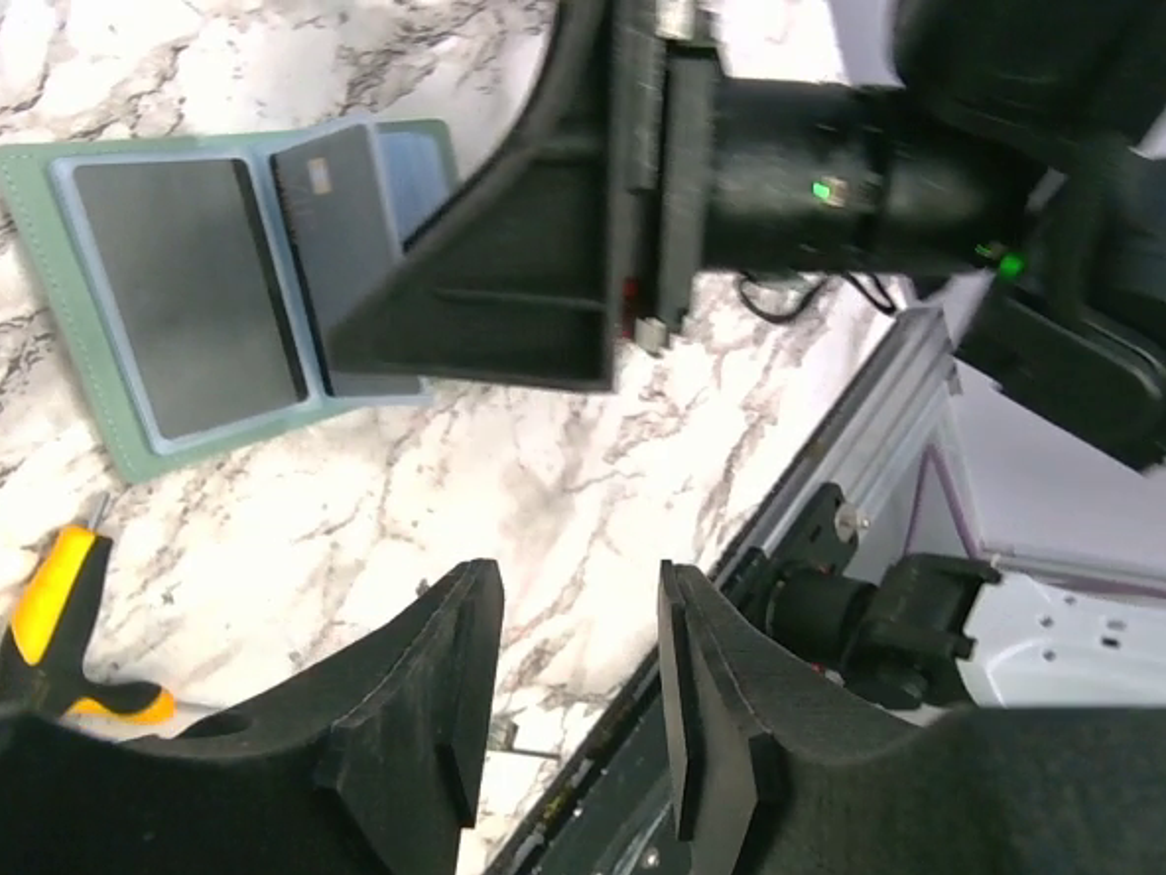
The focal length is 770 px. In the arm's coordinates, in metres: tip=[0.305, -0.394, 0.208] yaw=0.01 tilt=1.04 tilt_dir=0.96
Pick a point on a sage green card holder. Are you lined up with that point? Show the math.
Sage green card holder: at (58, 217)
Spot straight below the gripper: (235, 501)
Error right in the image ≈ -0.049 m
Error up in the image ≈ 0.092 m
Image right, in the arm's axes = (cos(yaw), sin(yaw)) = (cos(0.01), sin(0.01)) = (1.000, 0.010)
Image up, in the arm's axes = (-sin(yaw), cos(yaw)) = (-0.010, 1.000)
Move = error right × image right + error up × image up = -0.049 × (1.000, 0.010) + 0.092 × (-0.010, 1.000) = (-0.050, 0.092) m
Goal = tip + move = (0.305, -0.394) + (-0.050, 0.092) = (0.255, -0.302) m
Distance to move = √((-0.050)² + 0.092²) = 0.105 m
Lined up (within 0.02 m)? 0.105 ≥ 0.02, so no
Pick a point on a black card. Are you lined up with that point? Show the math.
Black card: at (186, 288)
Spot straight below the gripper: (235, 501)
Error right in the image ≈ -0.016 m
Error up in the image ≈ 0.074 m
Image right, in the arm's axes = (cos(yaw), sin(yaw)) = (cos(0.01), sin(0.01)) = (1.000, 0.010)
Image up, in the arm's axes = (-sin(yaw), cos(yaw)) = (-0.010, 1.000)
Move = error right × image right + error up × image up = -0.016 × (1.000, 0.010) + 0.074 × (-0.010, 1.000) = (-0.017, 0.074) m
Goal = tip + move = (0.305, -0.394) + (-0.017, 0.074) = (0.288, -0.320) m
Distance to move = √((-0.017)² + 0.074²) = 0.076 m
Lined up (within 0.02 m)? 0.076 ≥ 0.02, so no
